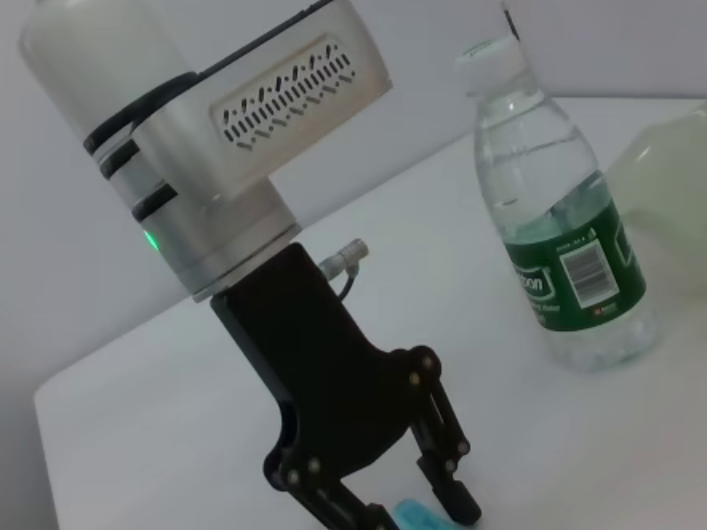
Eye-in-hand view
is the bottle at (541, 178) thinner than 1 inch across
No.
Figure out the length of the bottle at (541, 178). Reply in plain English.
7.0 inches or so.
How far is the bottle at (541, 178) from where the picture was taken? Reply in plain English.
Around 18.7 inches.
